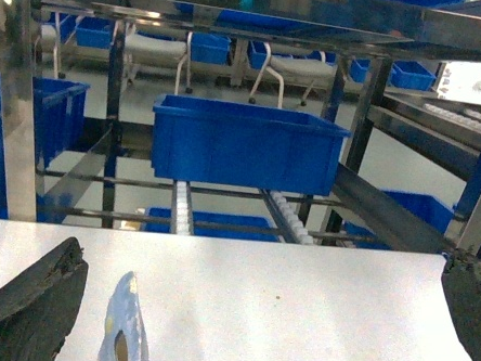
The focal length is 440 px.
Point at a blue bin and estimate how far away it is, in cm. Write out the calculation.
Position in the image: (207, 140)
Opposite edges: (154, 135), (338, 155)
Size in pixels = sqrt((338 - 154)^2 + (155 - 135)^2) = 185 px
Real size: about 44.6 cm
Depth = focal length * real size / size in pixels = 440 * 44.6 / 185 = 106.1 cm
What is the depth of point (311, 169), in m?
1.07
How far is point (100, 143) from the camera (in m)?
1.09
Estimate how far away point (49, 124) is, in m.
0.95
